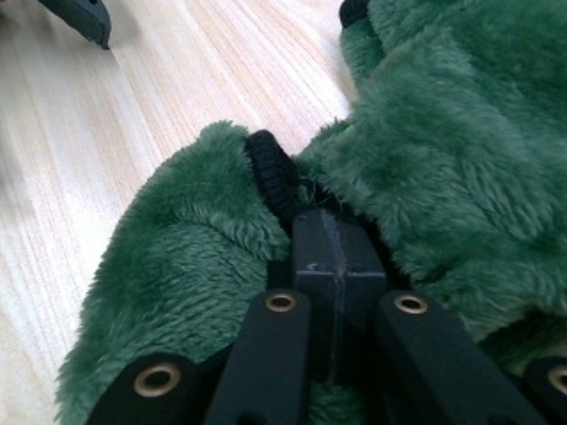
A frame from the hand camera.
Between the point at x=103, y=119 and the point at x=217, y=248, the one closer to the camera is the point at x=217, y=248.
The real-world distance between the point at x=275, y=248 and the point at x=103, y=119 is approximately 11.3 cm.
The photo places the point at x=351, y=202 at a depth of 9.6 cm.
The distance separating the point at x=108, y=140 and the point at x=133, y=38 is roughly 5.6 cm.
